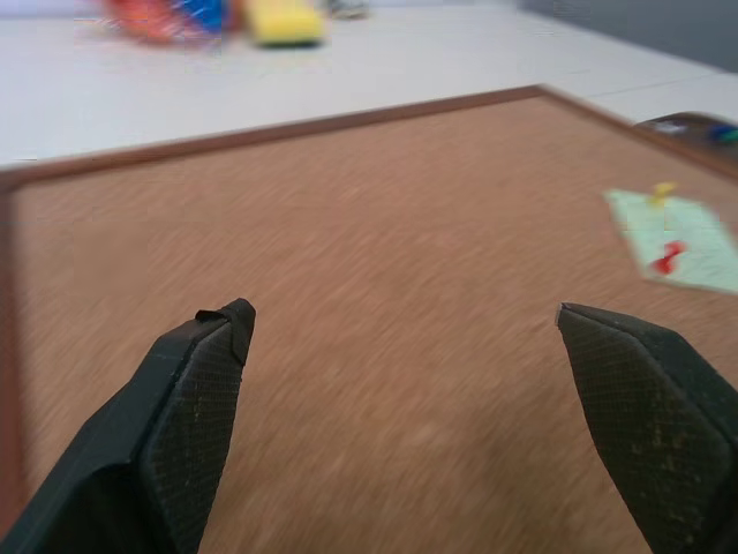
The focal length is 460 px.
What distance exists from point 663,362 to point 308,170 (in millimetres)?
205

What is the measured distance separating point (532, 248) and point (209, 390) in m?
0.17

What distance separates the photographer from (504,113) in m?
0.34

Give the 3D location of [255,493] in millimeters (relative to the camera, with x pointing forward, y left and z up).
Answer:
(112, 29, -53)

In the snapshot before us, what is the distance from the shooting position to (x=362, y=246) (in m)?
0.20

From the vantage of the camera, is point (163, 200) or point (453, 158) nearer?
point (163, 200)

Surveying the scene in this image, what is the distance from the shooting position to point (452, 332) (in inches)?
6.37

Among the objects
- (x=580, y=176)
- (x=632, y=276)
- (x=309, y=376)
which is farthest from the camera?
(x=580, y=176)

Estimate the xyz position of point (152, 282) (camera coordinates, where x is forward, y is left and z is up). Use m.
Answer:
(0.168, 0.081, -0.001)

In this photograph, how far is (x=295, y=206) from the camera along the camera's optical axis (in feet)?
0.71

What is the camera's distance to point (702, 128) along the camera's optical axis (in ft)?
1.14

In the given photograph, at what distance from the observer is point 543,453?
0.420 ft

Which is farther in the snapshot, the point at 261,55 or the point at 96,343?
the point at 261,55

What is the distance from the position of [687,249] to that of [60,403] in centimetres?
26.0

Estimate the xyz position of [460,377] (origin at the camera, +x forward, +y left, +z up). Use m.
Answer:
(0.147, -0.029, -0.032)

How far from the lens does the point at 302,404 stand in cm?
13.3

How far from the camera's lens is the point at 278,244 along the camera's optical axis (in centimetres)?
19.2

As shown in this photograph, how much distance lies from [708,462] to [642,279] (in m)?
0.16

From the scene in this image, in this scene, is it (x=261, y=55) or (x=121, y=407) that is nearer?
(x=121, y=407)

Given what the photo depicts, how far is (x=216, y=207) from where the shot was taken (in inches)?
8.24

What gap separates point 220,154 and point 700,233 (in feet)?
0.84

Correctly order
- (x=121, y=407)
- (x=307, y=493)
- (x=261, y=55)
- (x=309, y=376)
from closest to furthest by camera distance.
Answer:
(x=121, y=407), (x=307, y=493), (x=309, y=376), (x=261, y=55)

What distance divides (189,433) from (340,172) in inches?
7.63
